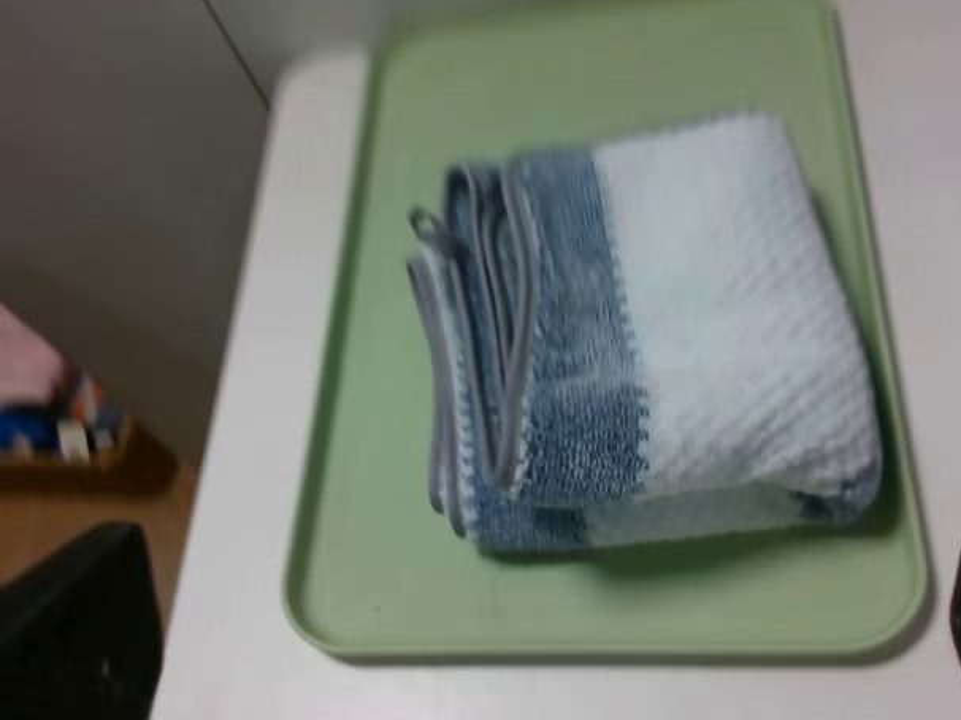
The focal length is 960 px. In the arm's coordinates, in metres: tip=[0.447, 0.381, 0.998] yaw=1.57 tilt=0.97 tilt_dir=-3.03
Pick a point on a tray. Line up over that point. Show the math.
Tray: at (363, 484)
Where the gripper would land: below the image
Gap right in the image ≈ -0.115 m
Gap up in the image ≈ 0.135 m
Image right, in the arm's axes = (cos(yaw), sin(yaw)) = (cos(1.57), sin(1.57)) = (0.001, 1.000)
Image up, in the arm's axes = (-sin(yaw), cos(yaw)) = (-1.000, 0.001)
Move = gap right × image right + gap up × image up = -0.115 × (0.001, 1.000) + 0.135 × (-1.000, 0.001) = (-0.135, -0.115) m
Goal = tip + move = (0.447, 0.381) + (-0.135, -0.115) = (0.312, 0.266) m
Length of the move = √((-0.135)² + (-0.115)²) = 0.177 m
Lined up before the move (within 0.02 m)? 0.177 ≥ 0.02, so no
